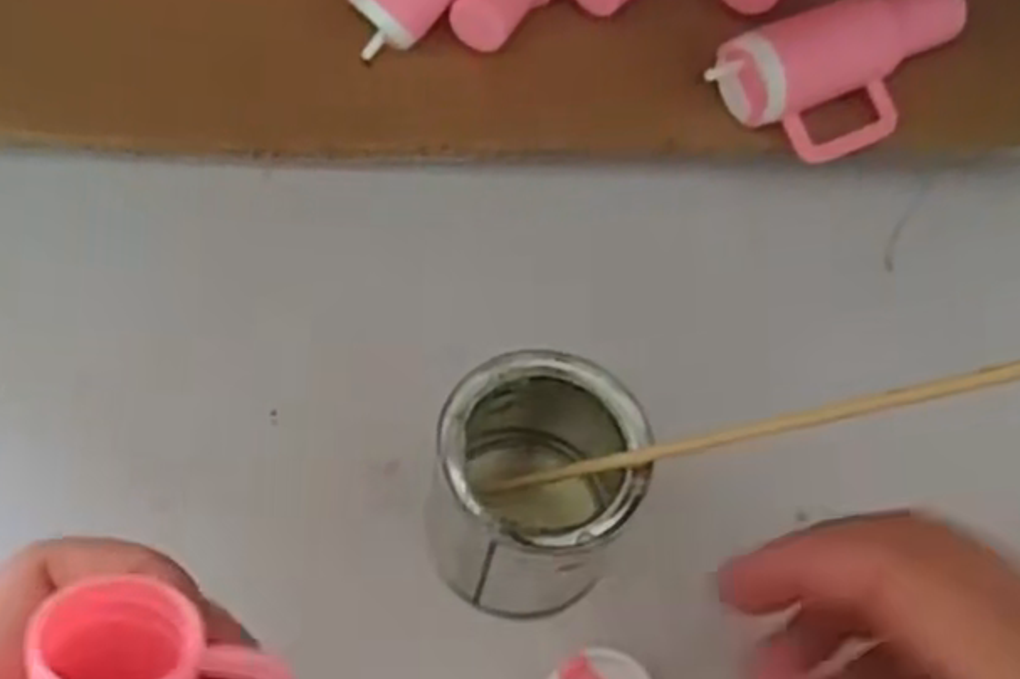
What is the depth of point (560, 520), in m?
0.268
